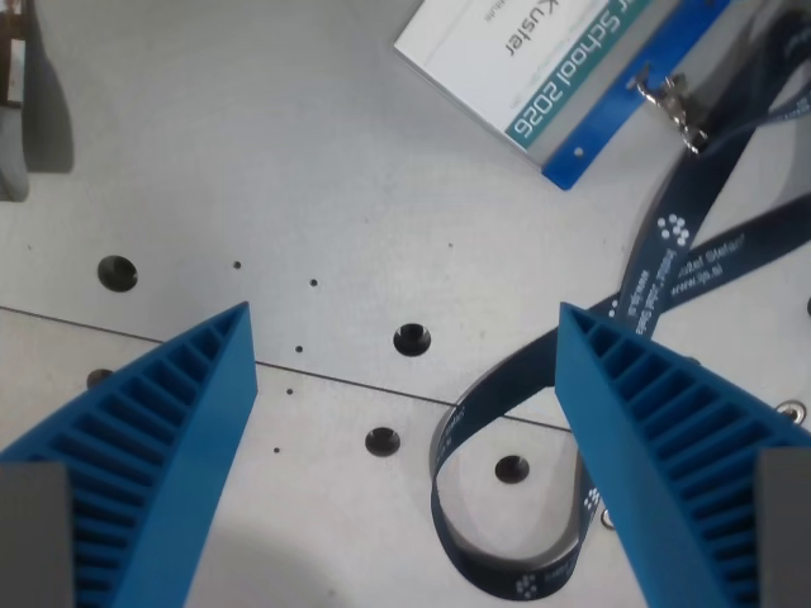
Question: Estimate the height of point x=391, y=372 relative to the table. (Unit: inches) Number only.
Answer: 0.0

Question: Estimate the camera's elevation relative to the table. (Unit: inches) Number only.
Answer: 13.0

